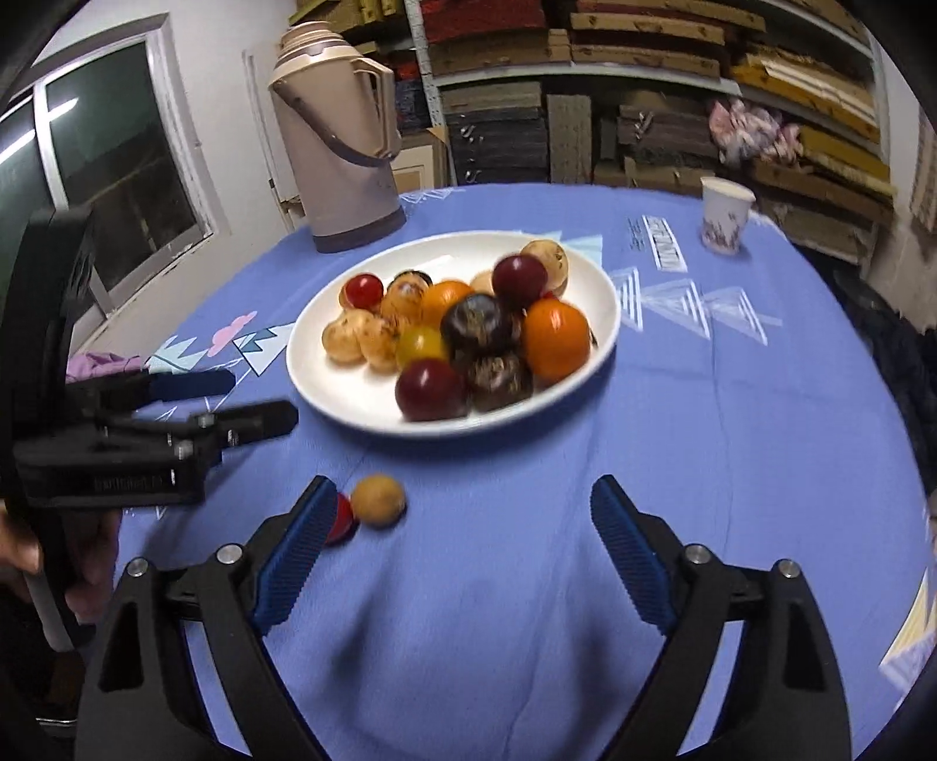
the tan round fruit at <379, 500> breadth (inches) ... 1.1
depth reading for the paper cup (inches) ... 11.4
estimated depth of the beige thermos jug (inches) ... 13.5
the white plate depth value (inches) ... 9.6
depth reading for the tan round fruit at <379, 500> (inches) ... 6.7
